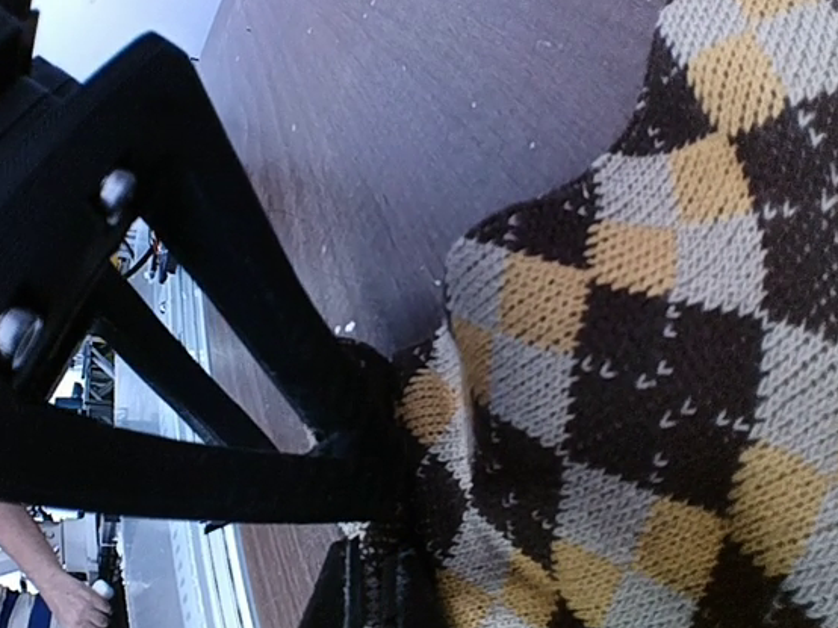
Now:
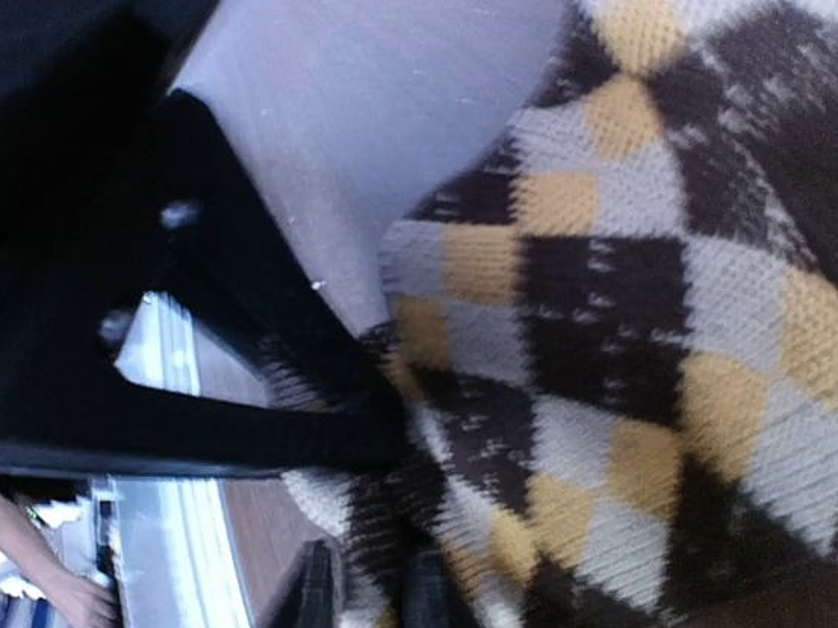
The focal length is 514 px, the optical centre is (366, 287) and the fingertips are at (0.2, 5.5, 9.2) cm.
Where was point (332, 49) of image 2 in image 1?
[372, 67]
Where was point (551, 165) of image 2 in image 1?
[635, 219]
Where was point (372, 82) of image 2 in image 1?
[421, 110]
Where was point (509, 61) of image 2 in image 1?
[582, 104]
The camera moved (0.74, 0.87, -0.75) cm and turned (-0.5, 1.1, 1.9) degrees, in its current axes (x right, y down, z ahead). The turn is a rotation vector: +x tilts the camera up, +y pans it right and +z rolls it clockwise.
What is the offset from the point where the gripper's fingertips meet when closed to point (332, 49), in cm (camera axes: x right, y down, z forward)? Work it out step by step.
Match in image 1: (372, 67)
Lens distortion: too large to triangulate
Depth by eye ~ 14.2 cm
Right of the camera ~ -1.0 cm
Down from the camera ~ -7.1 cm
From the fingertips = (right, down, depth) - fingertips = (-1.0, -7.1, 14.2) - (0.2, 5.5, 9.2) = (-1.2, -12.6, 5.0) cm
Is that point where the fingertips would close? no
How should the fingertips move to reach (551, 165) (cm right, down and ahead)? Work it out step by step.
Match in image 1: (635, 219)
Lens distortion: too large to triangulate
Depth by eye ~ 7.3 cm
Right of the camera ~ 2.8 cm
Down from the camera ~ -1.8 cm
From the fingertips = (right, down, depth) - fingertips = (2.8, -1.8, 7.3) - (0.2, 5.5, 9.2) = (2.6, -7.3, -1.9) cm
Is that point where the fingertips would close? no
